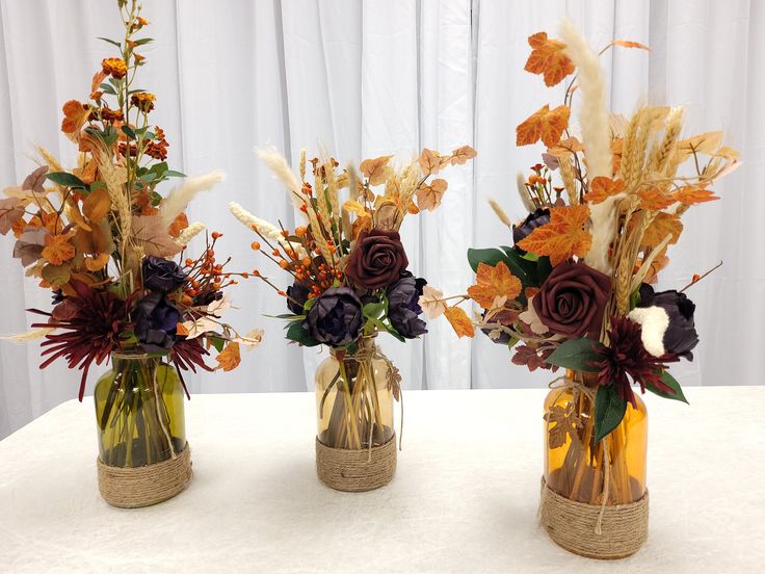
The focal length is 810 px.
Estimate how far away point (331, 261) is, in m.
0.948
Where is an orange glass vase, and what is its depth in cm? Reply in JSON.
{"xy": [588, 454], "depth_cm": 84.6}
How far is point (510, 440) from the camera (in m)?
1.122
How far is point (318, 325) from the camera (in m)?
0.906
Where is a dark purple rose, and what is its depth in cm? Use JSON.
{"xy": [573, 299], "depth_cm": 78.5}
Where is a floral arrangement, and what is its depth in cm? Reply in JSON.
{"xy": [594, 242], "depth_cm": 79.6}
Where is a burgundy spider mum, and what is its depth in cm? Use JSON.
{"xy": [85, 329], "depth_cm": 91.0}
